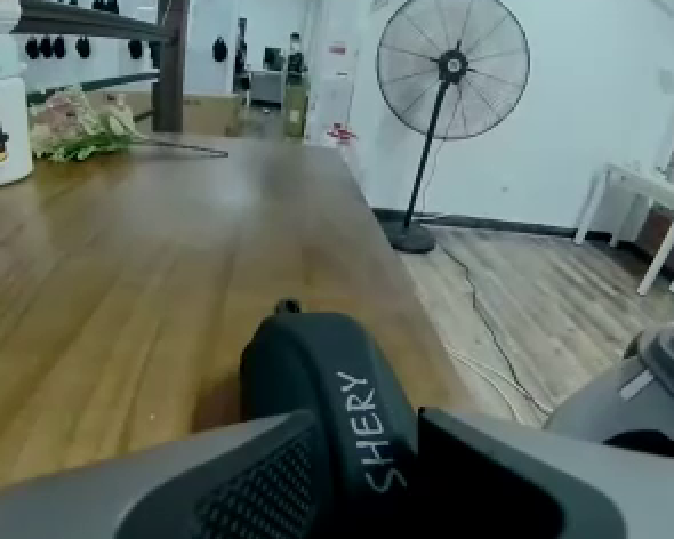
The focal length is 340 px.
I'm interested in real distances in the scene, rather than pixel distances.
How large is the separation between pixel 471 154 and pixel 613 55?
1.372 meters

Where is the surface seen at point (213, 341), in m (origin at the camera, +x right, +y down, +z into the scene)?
(-0.077, 0.045, 0.208)

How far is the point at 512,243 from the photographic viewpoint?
2349 millimetres

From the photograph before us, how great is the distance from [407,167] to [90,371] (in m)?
2.180

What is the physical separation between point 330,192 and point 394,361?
0.303m

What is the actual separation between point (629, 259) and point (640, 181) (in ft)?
2.916

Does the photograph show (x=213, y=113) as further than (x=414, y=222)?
Yes

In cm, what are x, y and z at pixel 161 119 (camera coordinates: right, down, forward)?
(-91.2, -75.5, 158.1)

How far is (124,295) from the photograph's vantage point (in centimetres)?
22.7

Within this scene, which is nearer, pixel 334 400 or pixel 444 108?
pixel 334 400

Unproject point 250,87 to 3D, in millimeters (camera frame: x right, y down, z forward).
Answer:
(-1267, -2570, 4476)

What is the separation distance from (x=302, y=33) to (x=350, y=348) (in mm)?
5136

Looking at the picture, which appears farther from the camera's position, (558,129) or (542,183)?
(542,183)

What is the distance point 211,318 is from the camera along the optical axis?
0.737 feet

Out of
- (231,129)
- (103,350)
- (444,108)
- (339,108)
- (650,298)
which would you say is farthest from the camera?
(231,129)

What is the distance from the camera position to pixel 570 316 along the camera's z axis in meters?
1.629

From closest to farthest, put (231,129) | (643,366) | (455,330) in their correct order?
(643,366) < (455,330) < (231,129)

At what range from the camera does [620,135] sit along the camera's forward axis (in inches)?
82.43

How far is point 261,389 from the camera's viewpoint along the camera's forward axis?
14.2 centimetres

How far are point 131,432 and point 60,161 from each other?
479mm

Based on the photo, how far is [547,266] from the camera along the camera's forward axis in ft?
6.900

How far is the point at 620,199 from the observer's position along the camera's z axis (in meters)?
2.339

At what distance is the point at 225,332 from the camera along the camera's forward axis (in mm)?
216
